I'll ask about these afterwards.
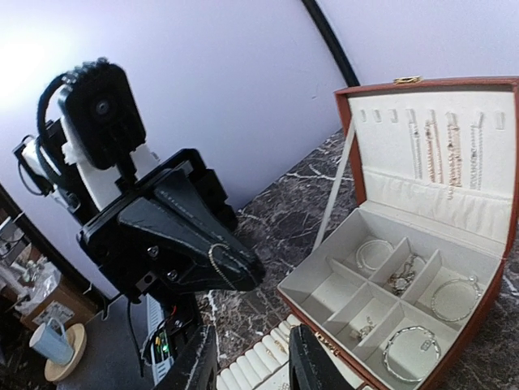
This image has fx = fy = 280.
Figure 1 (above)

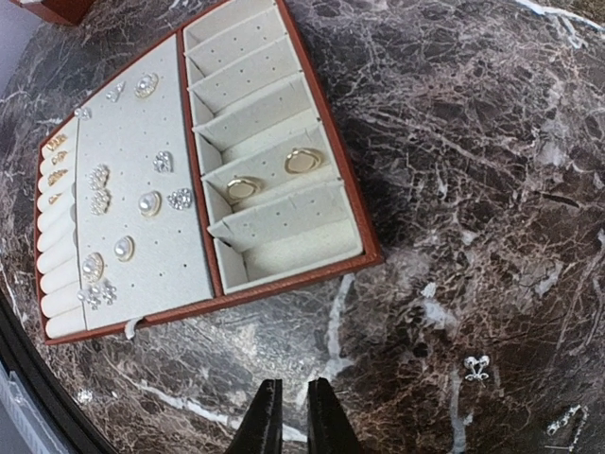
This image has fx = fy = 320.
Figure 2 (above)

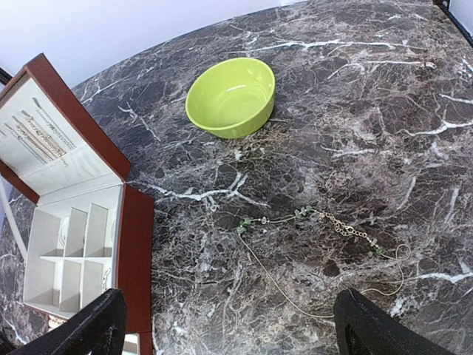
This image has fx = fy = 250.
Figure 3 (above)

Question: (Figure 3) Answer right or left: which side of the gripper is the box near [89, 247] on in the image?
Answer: left

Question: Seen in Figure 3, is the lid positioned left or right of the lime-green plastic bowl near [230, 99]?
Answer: left

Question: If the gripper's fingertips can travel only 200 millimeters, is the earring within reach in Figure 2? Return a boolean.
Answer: True

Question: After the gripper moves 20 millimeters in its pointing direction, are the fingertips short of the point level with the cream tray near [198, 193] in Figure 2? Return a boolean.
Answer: True

